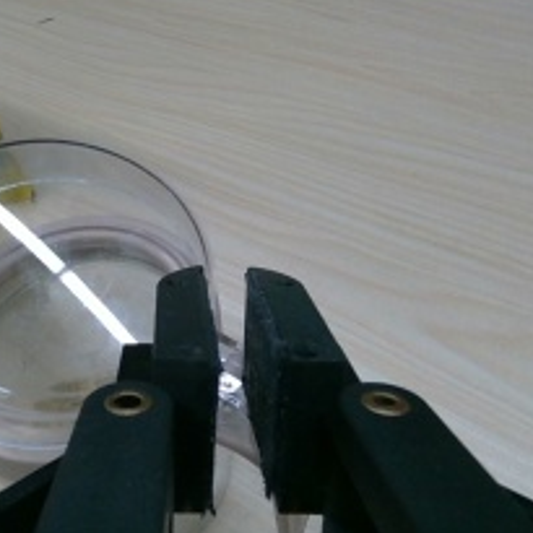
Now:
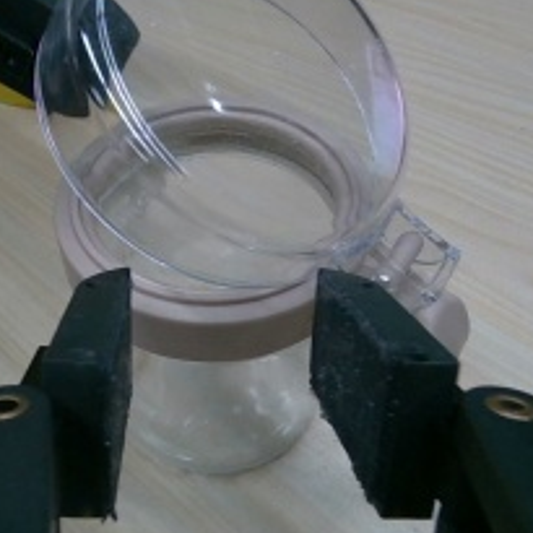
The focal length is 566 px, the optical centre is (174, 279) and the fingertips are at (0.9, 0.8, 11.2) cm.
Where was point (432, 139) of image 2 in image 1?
[330, 192]
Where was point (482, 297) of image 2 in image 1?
[381, 351]
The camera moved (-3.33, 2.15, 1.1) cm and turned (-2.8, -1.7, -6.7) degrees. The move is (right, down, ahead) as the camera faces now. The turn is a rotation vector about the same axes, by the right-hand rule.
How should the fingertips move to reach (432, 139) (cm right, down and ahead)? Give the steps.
In image 1: (330, 192)
Lens distortion: small
Without the rotation = (330, 192) rotated by (2.8, 1.7, 6.7) degrees = (360, 183)
Disparity in x = 360 - 432 = -72 px
Pixels from centre = 360 - 174 = 186 px
Depth = (focal length * move right - pixels from centre * move ahead) / disparity = (566 * (-3.33) - 186 * 1.1) / (-72) = (-1884.78 - 204.6) / (-72) = -2089.38 / (-72) = 29.0 cm
Right of the camera = (x - centre x) * depth / focal length = (432 - 174) * 29.0 / 566 = 13.2 cm
Down from the camera = (y - centre y) * depth / focal length = (139 - 279) * 29.0 / 566 = -7.2 cm
Offset = (right, down, depth) - fingertips = (13.2, -7.2, 29.0) - (0.9, 0.8, 11.2) = (12.3, -8.0, 17.8) cm
Between the fingers? no
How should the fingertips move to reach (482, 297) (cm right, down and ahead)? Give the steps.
In image 1: (381, 351)
Lens distortion: small
Without the rotation = (381, 351) rotated by (2.8, 1.7, 6.7) degrees = (391, 348)
Disparity in x = 391 - 482 = -91 px
Pixels from centre = 391 - 174 = 217 px
Depth = (focal length * move right - pixels from centre * move ahead) / disparity = (566 * (-3.33) - 217 * 1.1) / (-91) = (-1884.78 - 238.7) / (-91) = -2123.48 / (-91) = 23.3 cm
Right of the camera = (x - centre x) * depth / focal length = (482 - 174) * 23.3 / 566 = 12.7 cm
Down from the camera = (y - centre y) * depth / focal length = (297 - 279) * 23.3 / 566 = 0.7 cm
Offset = (right, down, depth) - fingertips = (12.7, 0.7, 23.3) - (0.9, 0.8, 11.2) = (11.8, -0.1, 12.1) cm
Between the fingers? no
